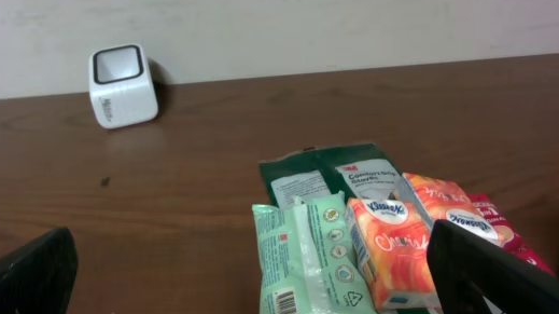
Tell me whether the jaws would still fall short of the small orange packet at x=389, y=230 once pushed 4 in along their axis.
Yes.
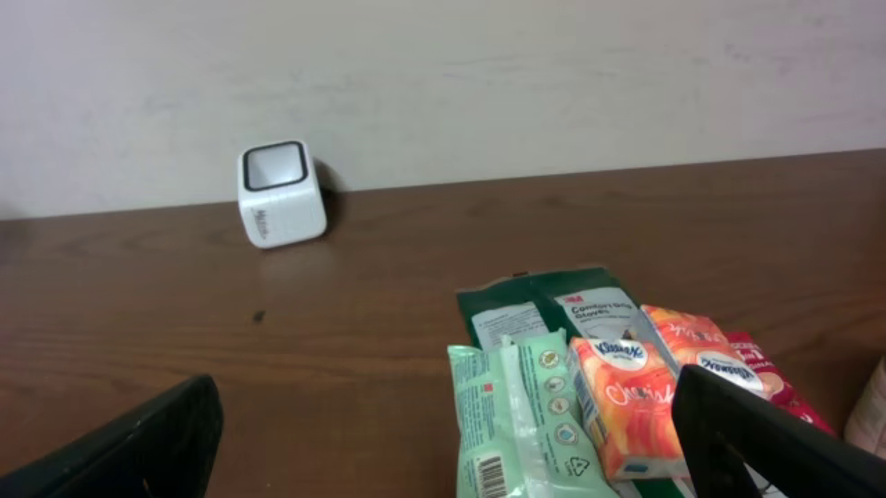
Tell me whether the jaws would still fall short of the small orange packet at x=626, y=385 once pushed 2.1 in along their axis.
Yes.
